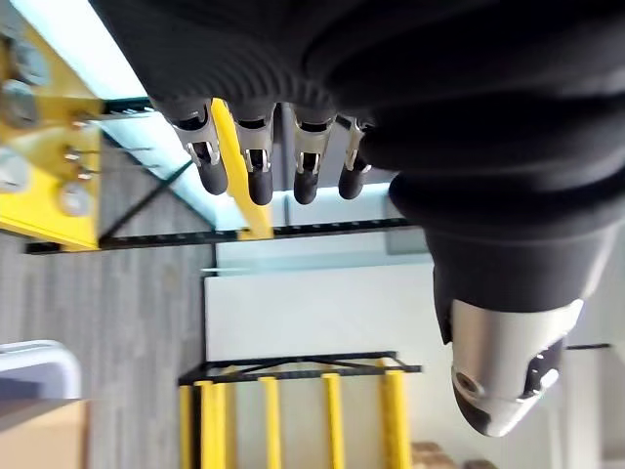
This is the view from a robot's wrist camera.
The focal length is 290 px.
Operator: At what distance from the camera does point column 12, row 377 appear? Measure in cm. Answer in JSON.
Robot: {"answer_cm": 29.5}
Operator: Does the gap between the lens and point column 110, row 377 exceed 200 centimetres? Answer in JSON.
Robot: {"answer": false}
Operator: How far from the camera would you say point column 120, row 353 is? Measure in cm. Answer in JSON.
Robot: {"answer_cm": 124.9}
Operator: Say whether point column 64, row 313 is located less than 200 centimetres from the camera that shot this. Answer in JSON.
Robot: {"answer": true}
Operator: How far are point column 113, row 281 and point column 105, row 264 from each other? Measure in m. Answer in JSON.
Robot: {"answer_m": 0.088}
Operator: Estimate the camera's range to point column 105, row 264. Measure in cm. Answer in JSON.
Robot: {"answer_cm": 118.5}
